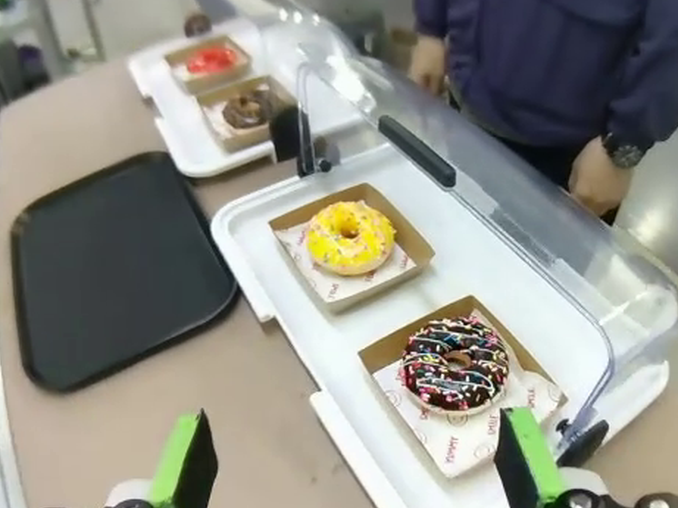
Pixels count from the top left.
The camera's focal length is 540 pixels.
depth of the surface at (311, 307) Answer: approx. 0.544 meters
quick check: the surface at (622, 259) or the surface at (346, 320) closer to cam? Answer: the surface at (622, 259)
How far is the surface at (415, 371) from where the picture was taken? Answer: approx. 0.443 meters
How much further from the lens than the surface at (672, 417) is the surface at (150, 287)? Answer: approx. 0.168 meters
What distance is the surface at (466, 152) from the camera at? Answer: approx. 0.412 meters
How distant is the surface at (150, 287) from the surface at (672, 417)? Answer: approx. 0.561 meters
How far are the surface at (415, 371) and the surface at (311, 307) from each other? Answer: approx. 0.145 meters
